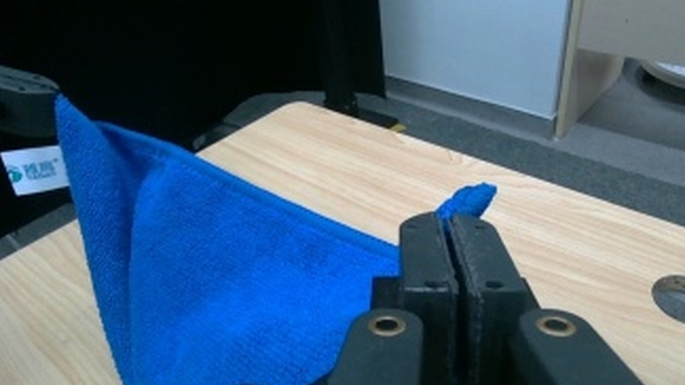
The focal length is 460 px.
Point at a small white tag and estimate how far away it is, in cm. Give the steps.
Location: (34, 163)
Opposite edges: (30, 149), (38, 190)
Apparent size = sqrt((38 - 30)^2 + (190 - 149)^2) = 42 px
Physical size: about 2.2 cm
Distance from the camera = focal length * physical size / apparent size = 460 * 2.2 / 42 = 24.1 cm
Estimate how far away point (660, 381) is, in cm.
30.6
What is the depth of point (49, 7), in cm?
111.5
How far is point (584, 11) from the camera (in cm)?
134.7
